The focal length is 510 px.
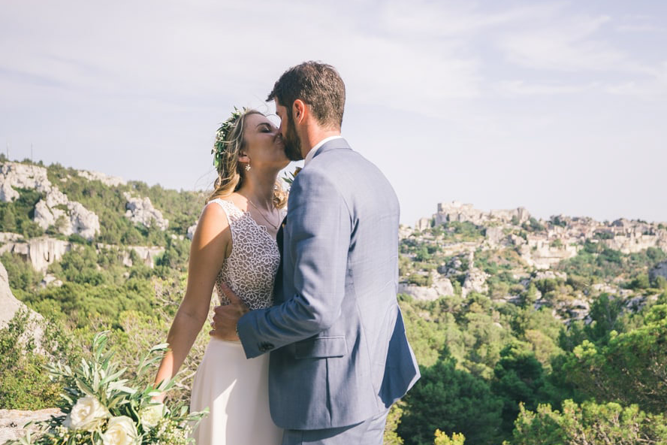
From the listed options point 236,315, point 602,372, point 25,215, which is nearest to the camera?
point 236,315

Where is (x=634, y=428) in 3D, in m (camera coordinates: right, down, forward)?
(5.19, 3.55, 8.12)

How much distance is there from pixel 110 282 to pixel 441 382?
22817mm

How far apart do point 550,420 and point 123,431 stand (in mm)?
9695

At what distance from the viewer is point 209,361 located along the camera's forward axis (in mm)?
2088

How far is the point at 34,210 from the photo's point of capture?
46434mm

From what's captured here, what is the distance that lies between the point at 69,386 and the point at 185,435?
408 mm

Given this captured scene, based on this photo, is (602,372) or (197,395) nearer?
(197,395)

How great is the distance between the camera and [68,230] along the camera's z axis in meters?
45.9

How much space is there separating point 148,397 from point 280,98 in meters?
1.20

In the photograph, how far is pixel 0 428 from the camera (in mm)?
4112

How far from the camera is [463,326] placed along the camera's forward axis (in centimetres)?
4856

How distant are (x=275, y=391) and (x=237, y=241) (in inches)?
24.5

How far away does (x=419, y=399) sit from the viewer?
17.6 metres

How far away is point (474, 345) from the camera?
38.1 metres

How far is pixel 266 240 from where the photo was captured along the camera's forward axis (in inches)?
85.3

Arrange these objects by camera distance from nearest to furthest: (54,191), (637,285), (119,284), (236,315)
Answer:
1. (236,315)
2. (119,284)
3. (54,191)
4. (637,285)

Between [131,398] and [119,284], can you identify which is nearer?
[131,398]

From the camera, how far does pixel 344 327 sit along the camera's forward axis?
184cm

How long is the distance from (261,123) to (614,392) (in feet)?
35.0

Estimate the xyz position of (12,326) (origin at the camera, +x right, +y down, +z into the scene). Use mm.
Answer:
(-5521, 1826, 9218)

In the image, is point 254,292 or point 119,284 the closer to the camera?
point 254,292

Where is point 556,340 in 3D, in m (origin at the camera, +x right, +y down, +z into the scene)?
(16.27, 8.58, 35.24)
